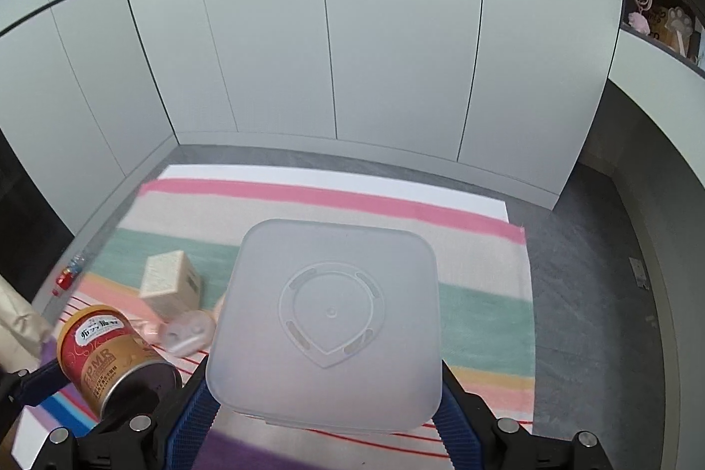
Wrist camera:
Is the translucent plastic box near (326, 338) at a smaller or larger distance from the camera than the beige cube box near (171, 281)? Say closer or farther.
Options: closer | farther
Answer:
closer
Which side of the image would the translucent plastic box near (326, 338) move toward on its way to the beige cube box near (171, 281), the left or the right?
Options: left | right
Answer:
left
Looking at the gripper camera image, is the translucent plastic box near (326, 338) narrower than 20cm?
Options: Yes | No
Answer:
Yes
